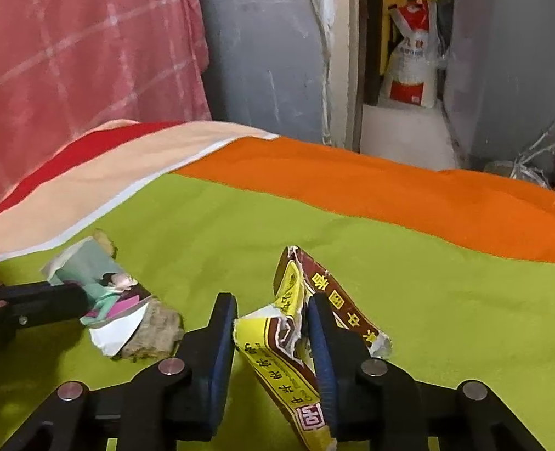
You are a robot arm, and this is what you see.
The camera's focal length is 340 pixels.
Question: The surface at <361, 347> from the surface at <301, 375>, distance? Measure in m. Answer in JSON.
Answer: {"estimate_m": 0.024}

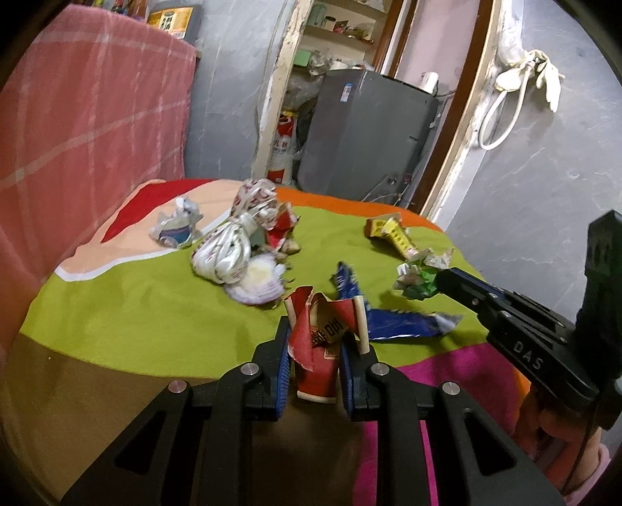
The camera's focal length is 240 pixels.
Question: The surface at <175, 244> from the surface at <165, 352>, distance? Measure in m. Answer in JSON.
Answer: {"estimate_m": 0.100}

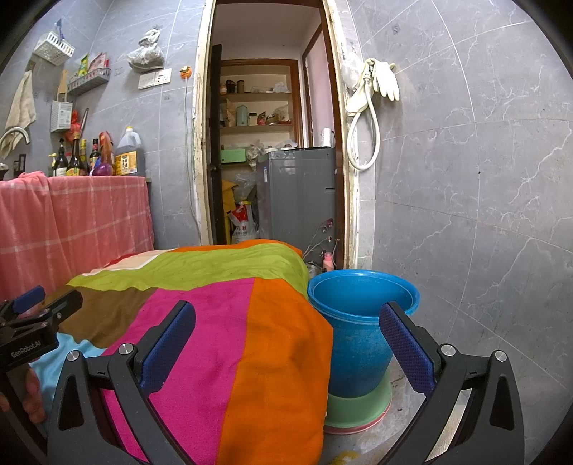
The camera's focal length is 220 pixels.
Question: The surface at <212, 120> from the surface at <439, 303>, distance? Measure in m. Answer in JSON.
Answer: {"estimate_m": 1.930}

